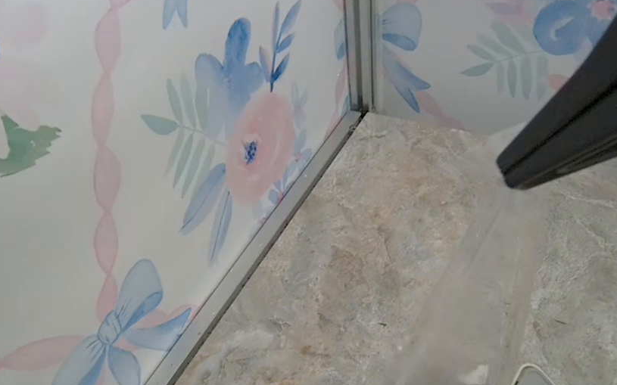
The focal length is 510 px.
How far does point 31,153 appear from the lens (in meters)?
0.353

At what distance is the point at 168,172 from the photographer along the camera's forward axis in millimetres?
484

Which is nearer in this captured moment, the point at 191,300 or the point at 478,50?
the point at 191,300

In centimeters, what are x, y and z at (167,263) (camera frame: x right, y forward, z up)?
(-14.8, 50.9, -7.0)

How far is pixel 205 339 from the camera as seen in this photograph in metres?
0.528

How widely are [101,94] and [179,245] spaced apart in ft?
0.581

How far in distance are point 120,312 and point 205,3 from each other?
28.5 cm

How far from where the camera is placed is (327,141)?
0.749 metres

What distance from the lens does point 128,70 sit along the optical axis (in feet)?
1.372

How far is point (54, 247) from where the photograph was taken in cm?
38.2

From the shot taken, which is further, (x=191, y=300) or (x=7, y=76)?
(x=191, y=300)

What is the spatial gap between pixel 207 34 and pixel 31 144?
8.16 inches

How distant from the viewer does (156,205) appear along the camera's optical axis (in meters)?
0.477

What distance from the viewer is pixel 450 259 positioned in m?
0.567

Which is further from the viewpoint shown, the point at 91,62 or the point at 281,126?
the point at 281,126

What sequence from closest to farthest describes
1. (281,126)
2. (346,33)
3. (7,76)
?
(7,76) → (281,126) → (346,33)

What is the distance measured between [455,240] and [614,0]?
289 mm

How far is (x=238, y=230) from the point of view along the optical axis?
61.0cm

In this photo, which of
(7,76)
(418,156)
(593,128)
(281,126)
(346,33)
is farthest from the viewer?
(346,33)

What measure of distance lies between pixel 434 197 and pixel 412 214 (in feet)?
0.120

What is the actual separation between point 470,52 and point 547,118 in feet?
1.940

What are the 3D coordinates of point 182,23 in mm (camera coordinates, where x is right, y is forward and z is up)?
(-116, 463, 140)

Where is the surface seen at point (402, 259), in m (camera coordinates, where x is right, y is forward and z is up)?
(0.099, 0.574, -0.072)
